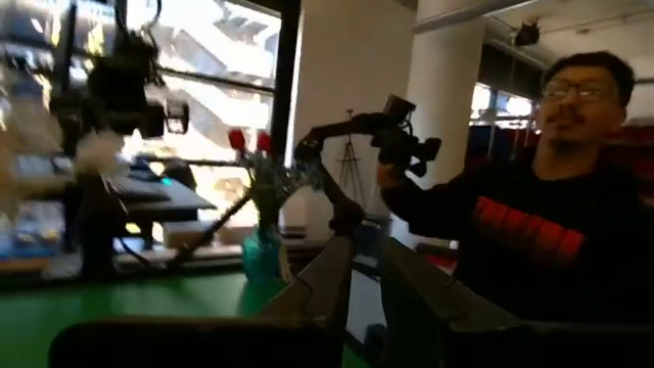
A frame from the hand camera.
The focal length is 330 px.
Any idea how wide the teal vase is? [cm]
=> 7.9 cm
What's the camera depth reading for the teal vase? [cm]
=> 73.1 cm
